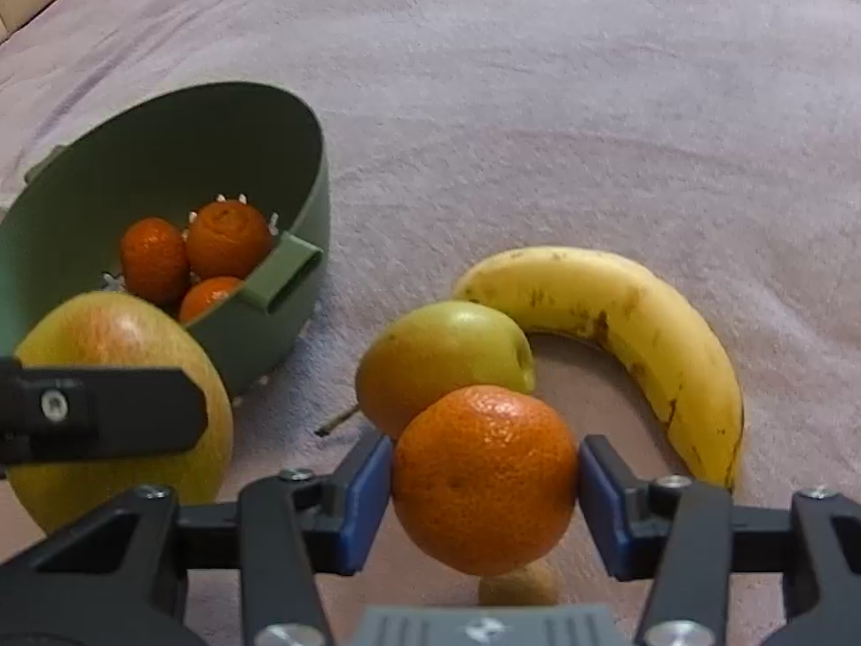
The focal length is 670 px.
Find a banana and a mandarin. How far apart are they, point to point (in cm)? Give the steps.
Banana: at (636, 342), depth ≈ 25.3 cm
Mandarin: at (484, 481), depth ≈ 12.4 cm
Gap across the image ≈ 6.1 cm
Depth gap = 25.3 - 12.4 = 12.9 cm
Distance = sqrt(gap across the image^2 + depth gap^2) = sqrt(6.1^2 + 12.9^2) = 14.3 cm
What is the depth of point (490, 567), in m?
0.13
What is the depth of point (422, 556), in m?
0.23
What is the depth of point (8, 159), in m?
0.54
